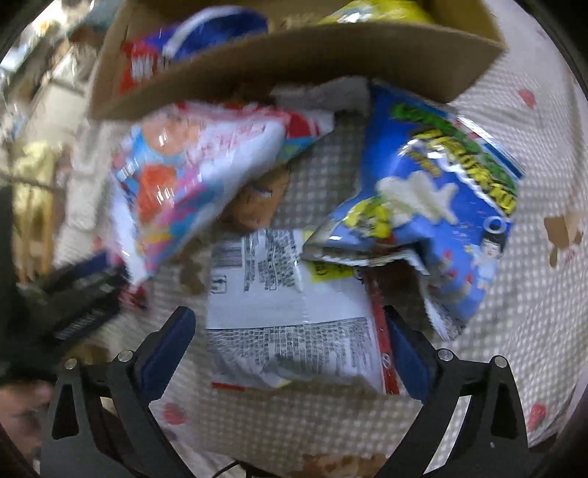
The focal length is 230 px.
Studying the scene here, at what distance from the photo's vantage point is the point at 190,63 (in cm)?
6.6

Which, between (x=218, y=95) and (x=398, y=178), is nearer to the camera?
(x=398, y=178)

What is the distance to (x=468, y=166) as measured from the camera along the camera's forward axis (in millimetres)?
65

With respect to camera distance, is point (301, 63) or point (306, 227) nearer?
point (301, 63)

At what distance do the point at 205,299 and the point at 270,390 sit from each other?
0.075 m

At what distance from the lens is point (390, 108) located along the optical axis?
0.082 m

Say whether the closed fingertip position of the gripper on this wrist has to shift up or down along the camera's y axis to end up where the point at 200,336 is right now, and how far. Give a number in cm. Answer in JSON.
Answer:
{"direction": "down", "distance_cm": 2.9}

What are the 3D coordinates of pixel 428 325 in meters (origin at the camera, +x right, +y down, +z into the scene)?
(0.077, 0.043, 0.097)

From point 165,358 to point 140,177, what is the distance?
3.11 inches

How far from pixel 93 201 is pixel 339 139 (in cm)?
29.5

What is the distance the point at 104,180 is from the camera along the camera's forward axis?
20.4 centimetres

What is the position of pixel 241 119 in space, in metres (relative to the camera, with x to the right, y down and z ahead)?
(-0.020, -0.059, 0.095)

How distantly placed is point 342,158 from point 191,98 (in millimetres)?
98

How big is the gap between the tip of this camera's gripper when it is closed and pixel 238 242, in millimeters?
49

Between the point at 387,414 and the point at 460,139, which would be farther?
the point at 387,414

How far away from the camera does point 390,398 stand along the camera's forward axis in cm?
9.7

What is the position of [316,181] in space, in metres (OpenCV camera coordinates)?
(0.018, -0.036, 0.126)

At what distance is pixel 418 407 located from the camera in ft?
0.290

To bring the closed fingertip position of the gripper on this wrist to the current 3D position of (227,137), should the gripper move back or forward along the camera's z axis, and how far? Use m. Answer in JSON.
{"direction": "back", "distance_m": 0.041}

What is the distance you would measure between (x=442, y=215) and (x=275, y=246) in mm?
88

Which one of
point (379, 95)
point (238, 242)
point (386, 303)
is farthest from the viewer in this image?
point (238, 242)

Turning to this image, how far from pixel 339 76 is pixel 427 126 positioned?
0.153ft

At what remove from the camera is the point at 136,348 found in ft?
0.545

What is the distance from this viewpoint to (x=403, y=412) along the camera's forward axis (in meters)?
0.091

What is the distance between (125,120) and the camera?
12.0 centimetres

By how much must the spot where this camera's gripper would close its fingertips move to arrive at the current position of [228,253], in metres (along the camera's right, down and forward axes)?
(-0.037, -0.031, 0.011)

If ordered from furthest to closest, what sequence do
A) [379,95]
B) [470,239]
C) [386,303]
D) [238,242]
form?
[238,242]
[386,303]
[379,95]
[470,239]
